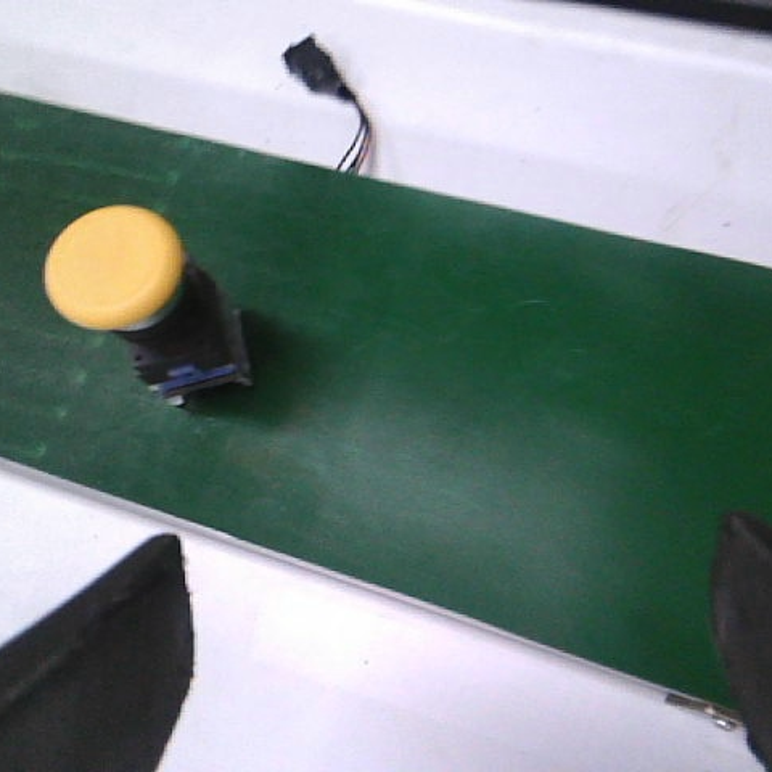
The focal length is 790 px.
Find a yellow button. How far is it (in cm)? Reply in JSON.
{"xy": [113, 272], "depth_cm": 21.4}
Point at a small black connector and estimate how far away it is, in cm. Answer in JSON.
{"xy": [309, 63], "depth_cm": 39.2}
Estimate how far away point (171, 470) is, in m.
0.267
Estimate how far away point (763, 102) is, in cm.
37.5
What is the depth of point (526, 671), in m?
0.298
